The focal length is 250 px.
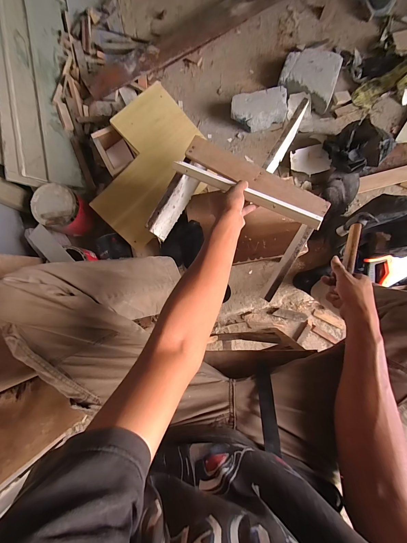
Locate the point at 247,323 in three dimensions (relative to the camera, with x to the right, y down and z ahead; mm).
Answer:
(165, 195, 932)

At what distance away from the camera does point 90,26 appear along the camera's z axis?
1.05 meters

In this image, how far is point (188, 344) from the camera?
1.022 feet

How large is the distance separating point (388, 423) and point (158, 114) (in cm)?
101.7

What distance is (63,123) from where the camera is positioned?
0.97 meters

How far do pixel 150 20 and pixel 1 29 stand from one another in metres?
0.56

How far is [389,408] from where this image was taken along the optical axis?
1.140 feet

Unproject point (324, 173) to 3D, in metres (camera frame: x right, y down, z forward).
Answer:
(0.424, -0.344, 0.870)

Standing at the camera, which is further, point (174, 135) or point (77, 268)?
point (174, 135)

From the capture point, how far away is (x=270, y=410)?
38.7 cm

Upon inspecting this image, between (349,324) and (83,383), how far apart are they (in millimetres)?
459

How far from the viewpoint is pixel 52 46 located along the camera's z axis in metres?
1.01

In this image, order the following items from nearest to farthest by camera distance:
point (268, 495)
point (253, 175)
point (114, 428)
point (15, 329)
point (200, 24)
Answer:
1. point (114, 428)
2. point (268, 495)
3. point (15, 329)
4. point (253, 175)
5. point (200, 24)

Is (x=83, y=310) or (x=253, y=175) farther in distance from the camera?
(x=253, y=175)

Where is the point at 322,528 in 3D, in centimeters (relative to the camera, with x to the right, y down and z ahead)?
(11.3, 24.4, 23.6)

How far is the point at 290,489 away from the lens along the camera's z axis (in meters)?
0.27

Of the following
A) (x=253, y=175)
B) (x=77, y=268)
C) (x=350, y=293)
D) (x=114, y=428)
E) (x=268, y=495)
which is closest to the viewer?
(x=114, y=428)

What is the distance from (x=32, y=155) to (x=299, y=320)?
1.12 metres

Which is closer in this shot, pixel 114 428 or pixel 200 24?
pixel 114 428

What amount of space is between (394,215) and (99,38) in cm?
133.1

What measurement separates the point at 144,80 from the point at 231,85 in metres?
0.35

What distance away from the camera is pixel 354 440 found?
347mm

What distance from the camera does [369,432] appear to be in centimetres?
33.6
